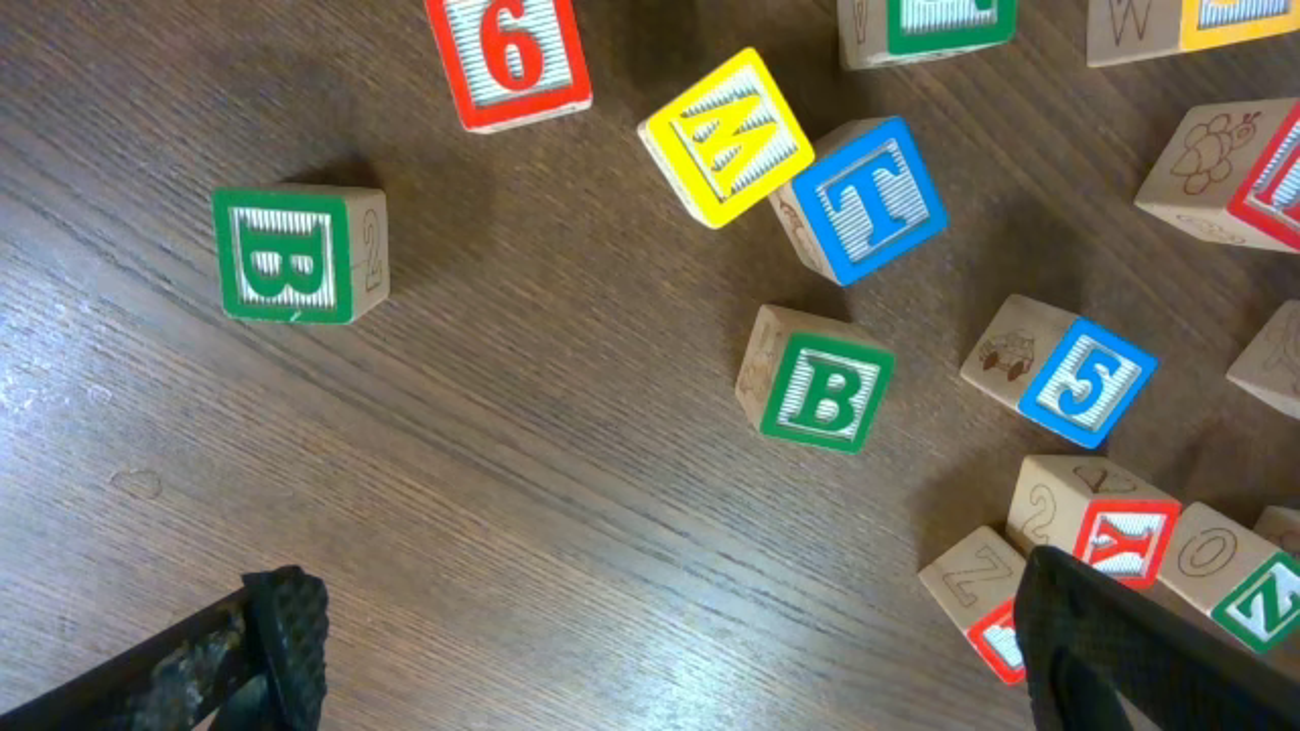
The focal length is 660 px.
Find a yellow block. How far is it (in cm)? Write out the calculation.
Pixel: (728, 145)
Edges: (672, 178), (785, 103)
Size in pixels = √((785 - 672)² + (178 - 103)²) = 136 px
True size ≈ 3.1 cm
Distance from the camera = focal length · true size / size in pixels = 660 · 3.1 / 136 = 15.0 cm
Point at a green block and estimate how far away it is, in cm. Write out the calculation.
Pixel: (299, 232)
Edges: (301, 185), (301, 321)
Size in pixels = 321 - 185 = 136 px
True size ≈ 3.1 cm
Distance from the camera = focal length · true size / size in pixels = 660 · 3.1 / 136 = 15.0 cm
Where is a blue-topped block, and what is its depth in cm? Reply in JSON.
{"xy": [860, 206], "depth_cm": 15.9}
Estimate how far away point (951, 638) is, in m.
0.241
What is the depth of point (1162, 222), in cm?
19.8
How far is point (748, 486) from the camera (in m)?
0.215
